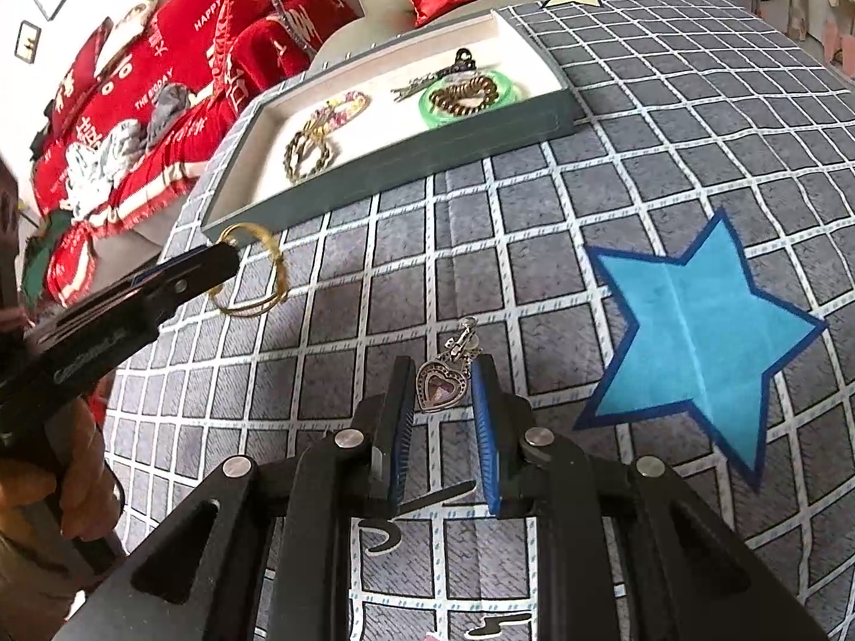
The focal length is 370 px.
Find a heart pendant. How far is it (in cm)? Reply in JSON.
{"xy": [442, 386], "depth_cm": 12.7}
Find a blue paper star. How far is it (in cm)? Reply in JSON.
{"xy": [702, 348], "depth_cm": 12.7}
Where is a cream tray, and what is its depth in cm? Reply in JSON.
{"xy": [385, 147], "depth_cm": 21.6}
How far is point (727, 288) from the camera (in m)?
0.135
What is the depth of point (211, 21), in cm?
106.4
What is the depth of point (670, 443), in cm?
11.4
